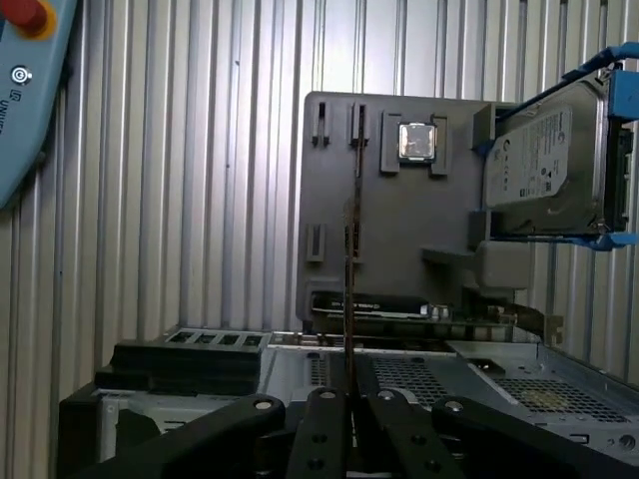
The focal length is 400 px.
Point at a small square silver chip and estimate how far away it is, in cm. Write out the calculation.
Position in the image: (415, 135)
Edges: (417, 123), (417, 161)
Size in the image = 161 - 123 = 38 px
Real size ≈ 3.4 cm
Depth = focal length · real size / size in the image = 400 · 3.4 / 38 = 35.8 cm
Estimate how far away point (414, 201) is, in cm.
37.1
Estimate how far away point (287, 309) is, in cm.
37.6
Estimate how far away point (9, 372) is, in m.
0.370
